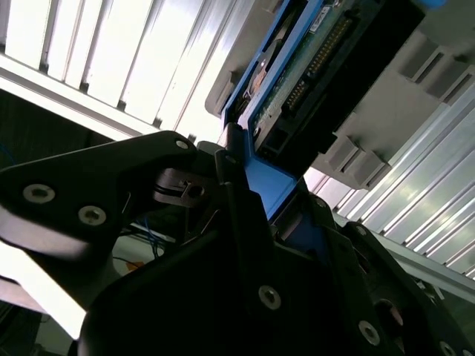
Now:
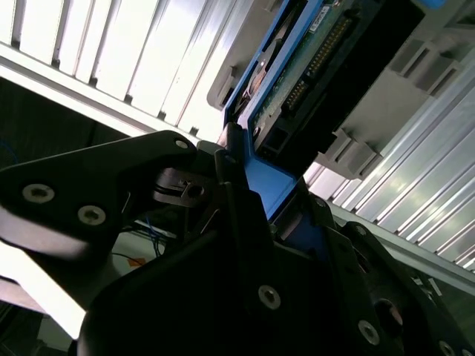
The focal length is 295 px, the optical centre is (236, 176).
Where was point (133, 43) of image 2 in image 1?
[127, 46]
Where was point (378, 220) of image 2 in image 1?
[385, 231]
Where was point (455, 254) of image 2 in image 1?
[465, 266]
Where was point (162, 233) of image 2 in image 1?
[161, 238]
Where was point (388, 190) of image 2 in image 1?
[396, 201]
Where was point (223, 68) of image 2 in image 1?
[222, 71]
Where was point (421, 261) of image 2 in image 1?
[429, 273]
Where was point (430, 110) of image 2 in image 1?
[441, 117]
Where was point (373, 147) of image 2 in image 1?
[381, 156]
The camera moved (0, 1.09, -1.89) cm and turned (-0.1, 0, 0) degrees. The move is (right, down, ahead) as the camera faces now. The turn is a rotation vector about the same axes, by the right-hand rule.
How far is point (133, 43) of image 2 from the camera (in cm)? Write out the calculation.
Match in image 1: (127, 46)
Lens distortion: small
Corrected for the turn = (127, 46) rotated by (0.1, 0, 0) degrees = (127, 45)
Parallax in x = 127 - 133 = -6 px, too small to triangulate
Depth ≈ 29.5 cm
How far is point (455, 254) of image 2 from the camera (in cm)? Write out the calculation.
Match in image 1: (465, 266)
Lens distortion: small
Corrected for the turn = (465, 266) rotated by (0.1, 0, 0) degrees = (465, 265)
Parallax in y = 265 - 254 = 11 px
Pixels from centre = 265 - 176 = 89 px
Depth = (focal length · move down - pixels from centre · move ahead) / parallax = (295 · 1.09 - 89 · (-1.89)) / 11 = (321.55 - (-168.21)) / 11 = 489.76 / 11 = 44.5 cm
